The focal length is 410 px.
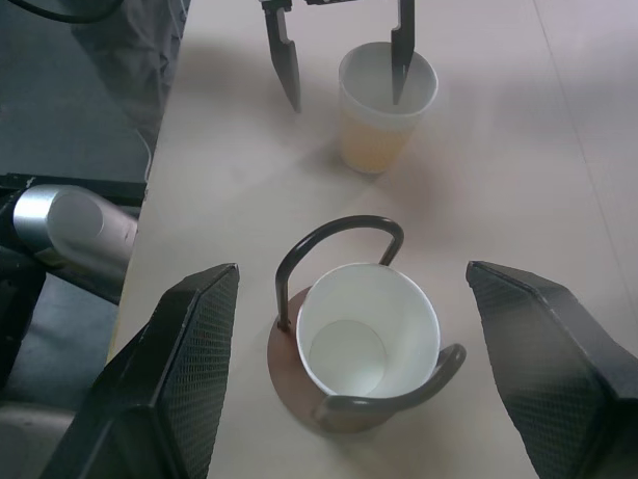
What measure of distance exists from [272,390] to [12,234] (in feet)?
1.12

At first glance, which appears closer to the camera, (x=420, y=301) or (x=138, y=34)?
(x=420, y=301)

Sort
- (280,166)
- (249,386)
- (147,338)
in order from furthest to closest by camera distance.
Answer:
(280,166)
(249,386)
(147,338)

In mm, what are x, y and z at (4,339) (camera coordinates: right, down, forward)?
(-295, 94, 378)

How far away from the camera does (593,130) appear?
1.340 ft

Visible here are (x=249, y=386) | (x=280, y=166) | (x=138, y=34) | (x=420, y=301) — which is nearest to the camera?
(x=420, y=301)

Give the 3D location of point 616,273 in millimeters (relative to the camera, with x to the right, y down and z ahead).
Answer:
(250, 29, 344)

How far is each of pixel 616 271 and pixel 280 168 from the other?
298mm

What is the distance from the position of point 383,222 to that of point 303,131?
0.19 metres

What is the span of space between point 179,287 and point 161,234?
262 mm

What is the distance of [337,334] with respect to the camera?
29.7 centimetres

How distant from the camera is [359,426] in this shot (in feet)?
0.90

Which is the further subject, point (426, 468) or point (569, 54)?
point (569, 54)

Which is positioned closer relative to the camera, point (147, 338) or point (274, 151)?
point (147, 338)

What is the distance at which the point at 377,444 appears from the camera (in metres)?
0.27

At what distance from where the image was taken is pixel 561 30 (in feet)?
1.53

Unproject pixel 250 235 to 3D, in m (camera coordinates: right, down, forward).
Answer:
(-0.054, -0.003, 0.329)

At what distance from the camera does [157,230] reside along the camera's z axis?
0.33m

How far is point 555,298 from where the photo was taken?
0.07m

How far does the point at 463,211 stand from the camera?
35.3 cm

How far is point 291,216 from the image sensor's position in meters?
0.34

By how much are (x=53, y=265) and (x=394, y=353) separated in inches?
15.27
